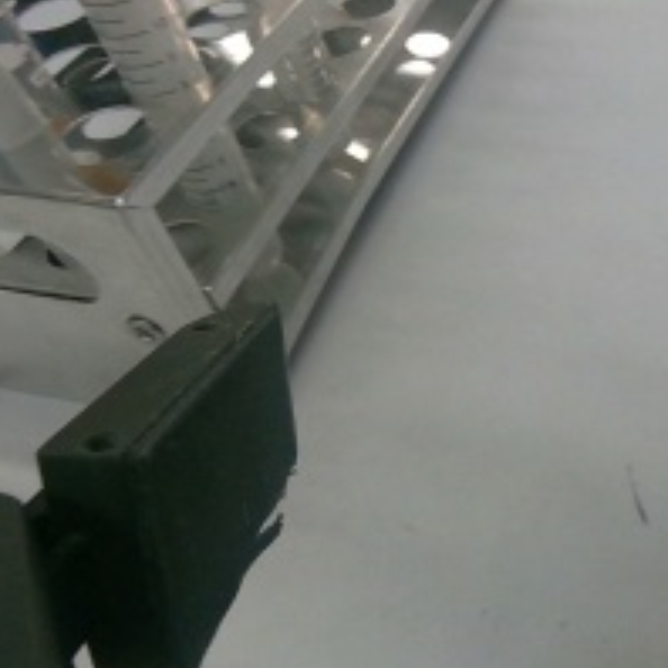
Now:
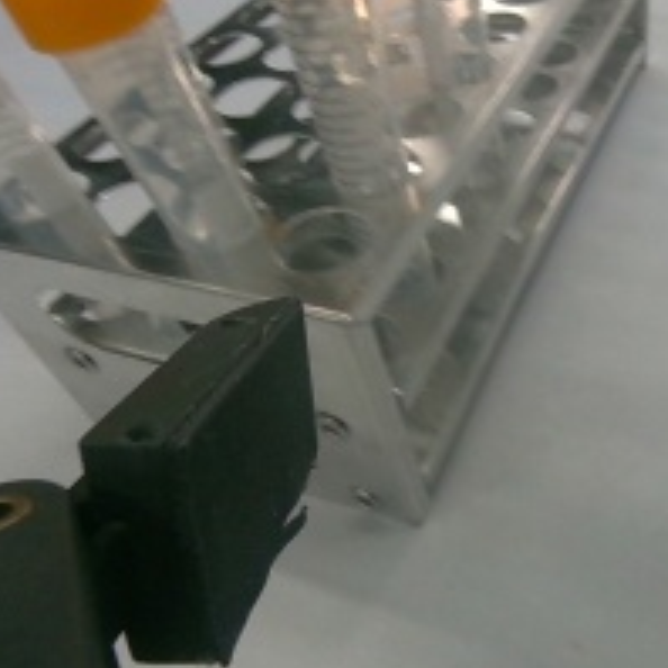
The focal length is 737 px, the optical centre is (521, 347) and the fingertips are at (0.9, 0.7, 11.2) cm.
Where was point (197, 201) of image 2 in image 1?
out of view
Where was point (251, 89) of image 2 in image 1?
[59, 5]
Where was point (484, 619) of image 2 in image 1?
[320, 511]
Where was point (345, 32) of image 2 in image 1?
out of view
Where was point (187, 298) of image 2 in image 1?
out of view
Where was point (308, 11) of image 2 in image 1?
out of view
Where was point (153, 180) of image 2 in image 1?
out of view
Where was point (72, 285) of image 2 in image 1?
out of view
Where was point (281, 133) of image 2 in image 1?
[79, 43]
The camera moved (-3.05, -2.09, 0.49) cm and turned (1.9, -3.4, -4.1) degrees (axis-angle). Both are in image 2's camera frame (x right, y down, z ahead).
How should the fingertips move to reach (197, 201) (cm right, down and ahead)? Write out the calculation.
Same point in image 1: out of view, so can't triangulate
Depth by eye ≈ 13.8 cm
Right of the camera = (x - centre x) · depth / focal length = (197 - 521) · 13.8 / 737 = -6.1 cm
Down from the camera = (y - centre y) · depth / focal length = (201 - 347) · 13.8 / 737 = -2.7 cm
Offset = (right, down, depth) - fingertips = (-6.1, -2.7, 13.8) - (0.9, 0.7, 11.2) = (-7.0, -3.4, 2.6) cm
Would the fingertips close on that exact spot? no
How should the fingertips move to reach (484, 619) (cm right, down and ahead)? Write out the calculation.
Same point in image 1: (320, 511)
Lens distortion: small
Corrected for the turn = (320, 511) rotated by (-1.9, 3.4, 4.1) degrees = (353, 521)
Parallax in x = 353 - 484 = -131 px
Pixels from centre = 353 - 521 = -168 px
Depth = (focal length · move right - pixels from centre · move ahead) / parallax = (737 · (-3.05) - (-168) · 0.49) / (-131) = (-2247.85 - (-82.32)) / (-131) = -2165.53 / (-131) = 16.5 cm
Right of the camera = (x - centre x) · depth / focal length = (484 - 521) · 16.5 / 737 = -0.8 cm
Down from the camera = (y - centre y) · depth / focal length = (619 - 347) · 16.5 / 737 = 6.1 cm
Offset = (right, down, depth) - fingertips = (-0.8, 6.1, 16.5) - (0.9, 0.7, 11.2) = (-1.7, 5.4, 5.3) cm
Would the fingertips close on that exact spot? no
